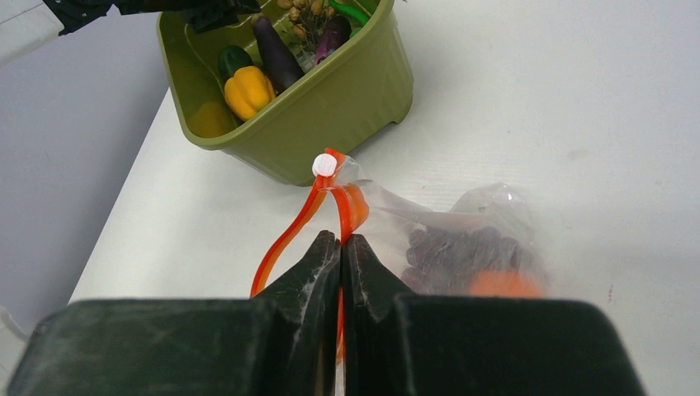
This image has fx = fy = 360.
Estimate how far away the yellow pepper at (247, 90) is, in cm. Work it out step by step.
Actual span ≈ 6.8 cm
Edges: (229, 106), (265, 76)
Span in pixels = √((265 - 229)² + (106 - 76)²) = 47 px
Depth = focal length × actual span / span in pixels = 360 × 6.8 / 47 = 52.1 cm
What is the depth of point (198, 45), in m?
0.592
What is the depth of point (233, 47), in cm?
59.6
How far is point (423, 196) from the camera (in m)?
0.423
